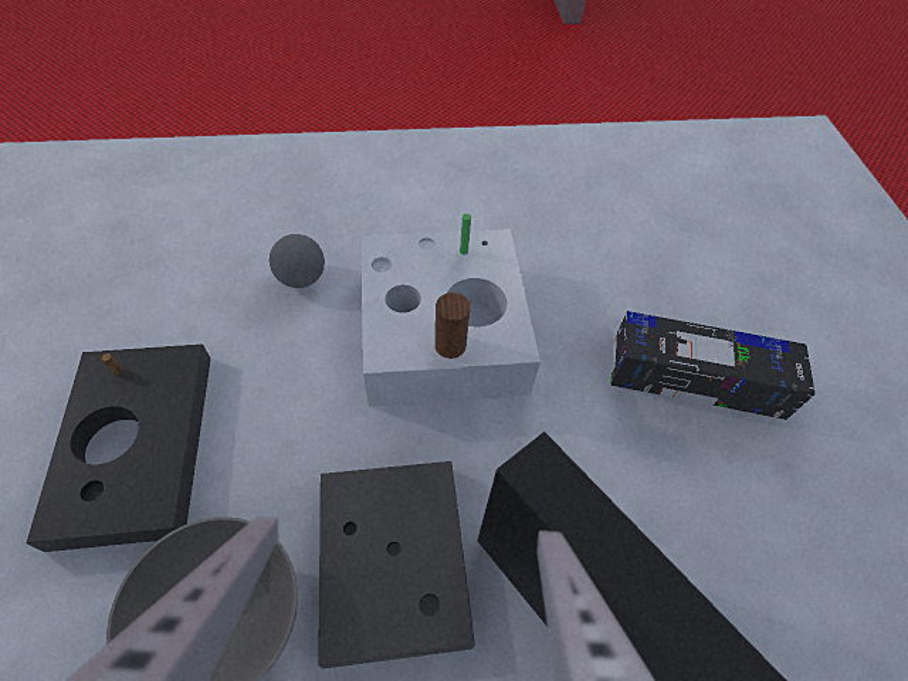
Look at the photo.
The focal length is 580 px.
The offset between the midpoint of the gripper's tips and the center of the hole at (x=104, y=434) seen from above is 24.4 centimetres.
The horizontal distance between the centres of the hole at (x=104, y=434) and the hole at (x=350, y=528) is 17.2 centimetres.
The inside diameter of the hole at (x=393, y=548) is 0.9 centimetres.
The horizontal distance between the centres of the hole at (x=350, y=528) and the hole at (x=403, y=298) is 15.7 centimetres.
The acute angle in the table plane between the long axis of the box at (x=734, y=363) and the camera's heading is 82 degrees.
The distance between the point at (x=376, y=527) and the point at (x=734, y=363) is 26.5 centimetres.
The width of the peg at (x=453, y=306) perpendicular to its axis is 2.2 centimetres.
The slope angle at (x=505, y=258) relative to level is 0 degrees.
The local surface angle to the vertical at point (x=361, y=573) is 90 degrees.
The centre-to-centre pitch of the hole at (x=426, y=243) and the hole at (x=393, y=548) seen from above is 22.1 centimetres.
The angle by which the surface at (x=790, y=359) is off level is 0 degrees.
